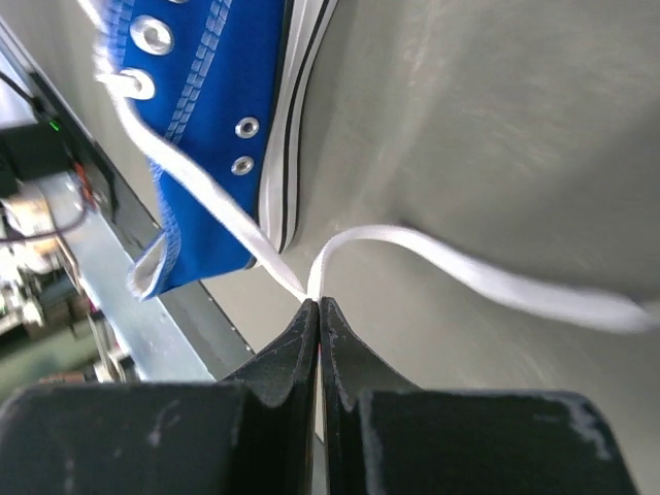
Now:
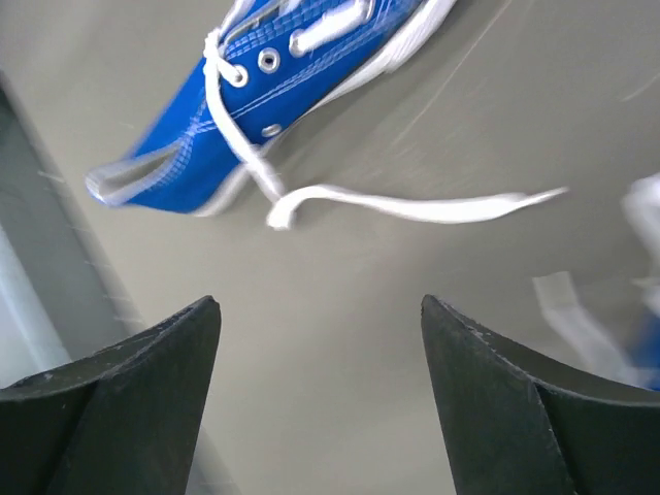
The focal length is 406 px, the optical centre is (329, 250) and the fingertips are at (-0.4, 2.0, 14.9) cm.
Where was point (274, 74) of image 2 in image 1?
[175, 51]
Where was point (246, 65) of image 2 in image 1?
[134, 63]
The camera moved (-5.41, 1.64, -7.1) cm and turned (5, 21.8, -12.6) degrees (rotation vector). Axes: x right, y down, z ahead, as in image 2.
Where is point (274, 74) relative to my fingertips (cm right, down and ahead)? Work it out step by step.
Same point in image 1: (175, 51)
Lens distortion: small
Without the rotation = (175, 51) rotated by (-5, -21.8, 12.6) degrees = (31, 2)
Parallax in x = 31 − 274 = -243 px
Pixels from centre = 31 − 329 = -298 px
Depth = (focal length × move right − pixels from centre × move ahead) / parallax = (406 × (-5.41) − (-298) × (-7.1)) / (-243) = (-2196.46 − 2115.8) / (-243) = -4312.26 / (-243) = 17.7 cm
Right of the camera = (x − centre x) × depth / focal length = (274 − 329) × 17.7 / 406 = -2.4 cm
Down from the camera = (y − centre y) × depth / focal length = (74 − 250) × 17.7 / 406 = -7.7 cm
Offset = (right, down, depth) − fingertips = (-2.4, -7.7, 17.7) − (-0.4, 2.0, 14.9) = (-2.0, -9.7, 2.8) cm
Would closing now pinch that exact spot? no
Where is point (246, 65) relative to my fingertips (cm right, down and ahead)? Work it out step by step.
Same point in image 1: (134, 63)
Lens distortion: small
Without the rotation = (134, 63) rotated by (-5, -21.8, 12.6) degrees = (-32, -8)
Parallax in x = -32 − 246 = -278 px
Pixels from centre = -32 − 329 = -361 px
Depth = (focal length × move right − pixels from centre × move ahead) / parallax = (406 × (-5.41) − (-361) × (-7.1)) / (-278) = (-2196.46 − 2563.1) / (-278) = -4759.56 / (-278) = 17.1 cm
Right of the camera = (x − centre x) × depth / focal length = (246 − 329) × 17.1 / 406 = -3.5 cm
Down from the camera = (y − centre y) × depth / focal length = (65 − 250) × 17.1 / 406 = -7.8 cm
Offset = (right, down, depth) − fingertips = (-3.5, -7.8, 17.1) − (-0.4, 2.0, 14.9) = (-3.1, -9.8, 2.2) cm
Would closing now pinch that exact spot? no
